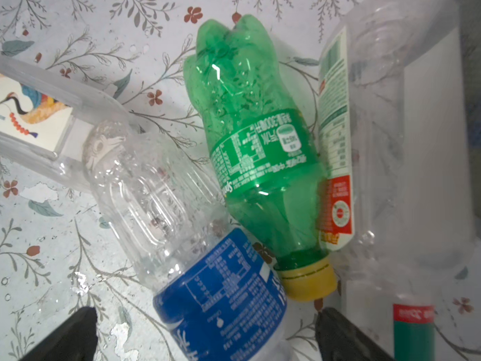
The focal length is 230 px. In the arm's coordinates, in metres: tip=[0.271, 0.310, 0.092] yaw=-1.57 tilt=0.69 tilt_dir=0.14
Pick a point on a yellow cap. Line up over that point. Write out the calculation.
Yellow cap: pixel (310, 283)
Going straight down, the gripper lands at: (208, 313)
Error right in the image ≈ 0.051 m
Error up in the image ≈ 0.010 m
Image right, in the arm's axes = (cos(yaw), sin(yaw)) = (cos(-1.57), sin(-1.57)) = (0.001, -1.000)
Image up, in the arm's axes = (-sin(yaw), cos(yaw)) = (1.000, 0.001)
Move = error right × image right + error up × image up = 0.051 × (0.001, -1.000) + 0.010 × (1.000, 0.001) = (0.010, -0.051) m
Goal = tip + move = (0.271, 0.310) + (0.010, -0.051) = (0.281, 0.259) m
Length of the move = √(0.010² + (-0.051)²) = 0.052 m
Lined up to begin with (within 0.02 m)? 0.052 ≥ 0.02, so no
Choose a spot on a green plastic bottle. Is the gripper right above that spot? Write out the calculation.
Green plastic bottle: pixel (269, 168)
Going straight down, the gripper lands at: (208, 313)
Error right in the image ≈ 0.030 m
Error up in the image ≈ 0.064 m
Image right, in the arm's axes = (cos(yaw), sin(yaw)) = (cos(-1.57), sin(-1.57)) = (0.001, -1.000)
Image up, in the arm's axes = (-sin(yaw), cos(yaw)) = (1.000, 0.001)
Move = error right × image right + error up × image up = 0.030 × (0.001, -1.000) + 0.064 × (1.000, 0.001) = (0.064, -0.030) m
Goal = tip + move = (0.271, 0.310) + (0.064, -0.030) = (0.335, 0.280) m
Length of the move = √(0.064² + (-0.030)²) = 0.071 m
Lined up (within 0.02 m)? 0.071 ≥ 0.02, so no
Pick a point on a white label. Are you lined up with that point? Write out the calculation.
White label: pixel (1, 104)
Going straight down, the gripper lands at: (208, 313)
Error right in the image ≈ -0.122 m
Error up in the image ≈ 0.104 m
Image right, in the arm's axes = (cos(yaw), sin(yaw)) = (cos(-1.57), sin(-1.57)) = (0.001, -1.000)
Image up, in the arm's axes = (-sin(yaw), cos(yaw)) = (1.000, 0.001)
Move = error right × image right + error up × image up = -0.122 × (0.001, -1.000) + 0.104 × (1.000, 0.001) = (0.104, 0.122) m
Goal = tip + move = (0.271, 0.310) + (0.104, 0.122) = (0.375, 0.432) m
Length of the move = √(0.104² + 0.122²) = 0.160 m
Lined up (within 0.02 m)? 0.160 ≥ 0.02, so no
